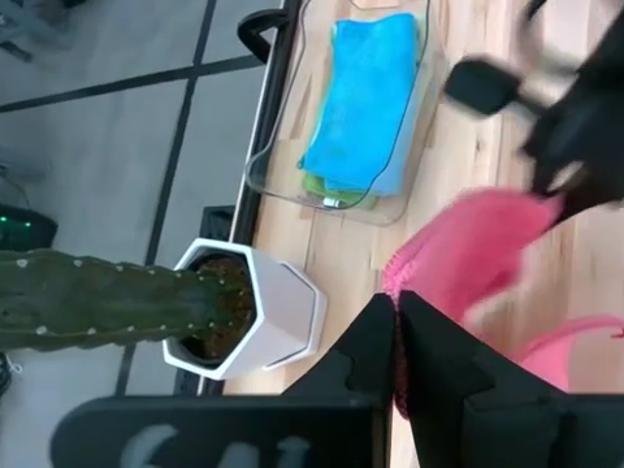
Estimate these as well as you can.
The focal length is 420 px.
Operator: What's the camera's distance to the turquoise towel near x=356, y=98 in feet?
Robot: 1.6
Operator: What depth would a depth sensor at the camera report for the spot at x=364, y=389 in feet?
Robot: 0.2
Operator: How distant is the turquoise towel near x=356, y=98 from the spot at x=103, y=356 in feet?
Robot: 6.7
